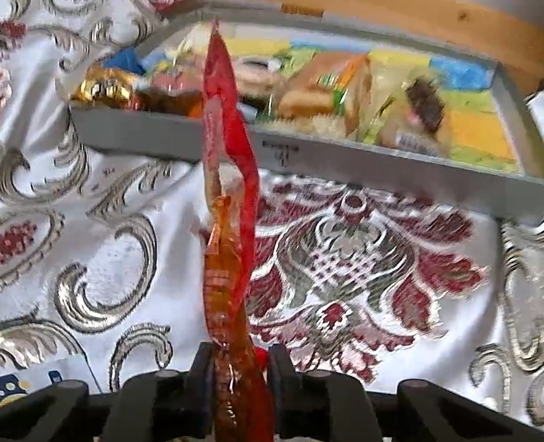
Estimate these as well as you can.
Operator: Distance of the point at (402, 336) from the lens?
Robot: 21.6 cm
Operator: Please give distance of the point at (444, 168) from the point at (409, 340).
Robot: 10.7 cm
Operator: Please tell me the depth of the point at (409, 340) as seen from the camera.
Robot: 21.4 cm
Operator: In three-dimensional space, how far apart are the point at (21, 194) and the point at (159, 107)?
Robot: 12.0 cm
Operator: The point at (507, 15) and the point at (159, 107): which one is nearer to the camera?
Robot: the point at (159, 107)
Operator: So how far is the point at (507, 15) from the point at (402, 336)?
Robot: 39.3 cm
